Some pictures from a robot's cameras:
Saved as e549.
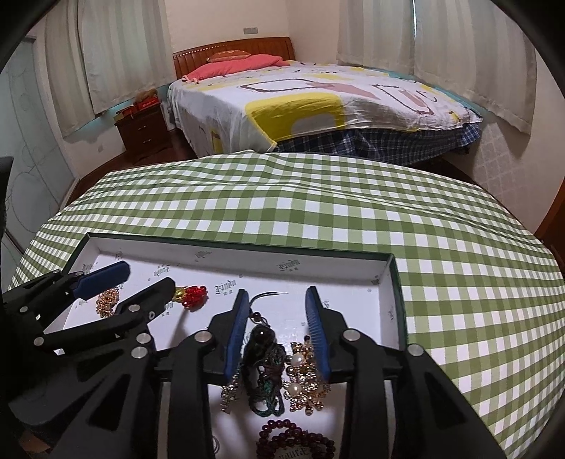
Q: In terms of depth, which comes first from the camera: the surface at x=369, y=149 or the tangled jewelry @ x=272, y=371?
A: The tangled jewelry @ x=272, y=371.
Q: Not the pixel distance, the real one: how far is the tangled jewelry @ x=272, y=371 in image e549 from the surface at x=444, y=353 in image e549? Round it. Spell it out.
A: Thirteen centimetres.
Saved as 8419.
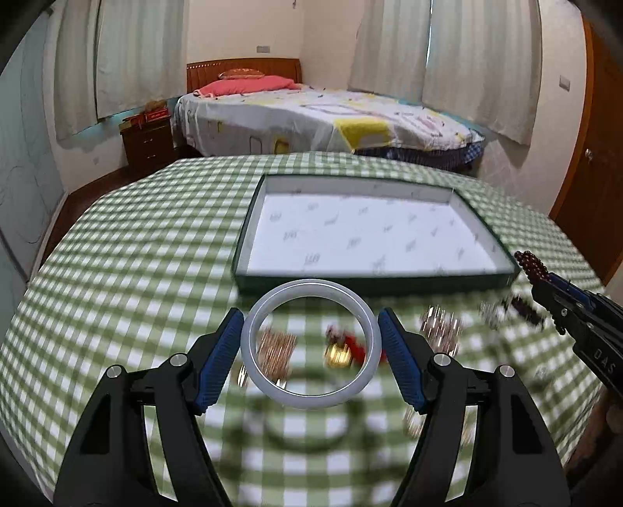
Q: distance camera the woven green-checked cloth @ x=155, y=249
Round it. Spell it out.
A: Twenty-six centimetres.
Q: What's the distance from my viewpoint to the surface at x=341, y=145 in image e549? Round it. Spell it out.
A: Forty-four centimetres.
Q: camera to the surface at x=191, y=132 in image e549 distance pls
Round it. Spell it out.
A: Ninety-five centimetres.
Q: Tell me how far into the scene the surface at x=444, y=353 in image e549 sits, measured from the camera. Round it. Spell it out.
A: Eleven centimetres.
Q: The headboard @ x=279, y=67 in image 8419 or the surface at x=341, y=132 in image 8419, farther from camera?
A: The headboard @ x=279, y=67 in image 8419.
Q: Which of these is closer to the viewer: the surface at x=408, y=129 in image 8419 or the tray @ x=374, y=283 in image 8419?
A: The tray @ x=374, y=283 in image 8419.
